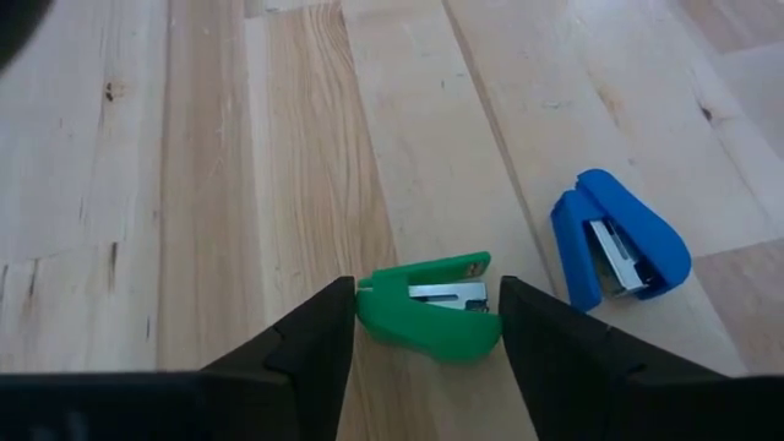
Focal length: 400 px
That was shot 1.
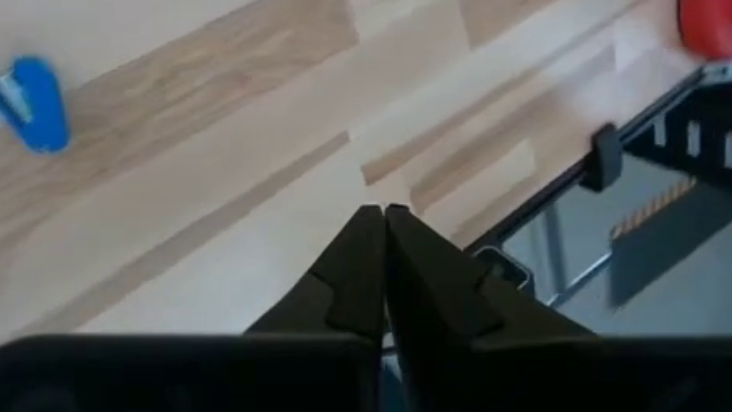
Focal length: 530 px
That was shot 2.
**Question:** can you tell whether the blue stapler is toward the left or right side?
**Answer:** Left.

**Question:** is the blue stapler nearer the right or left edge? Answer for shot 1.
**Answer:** Right.

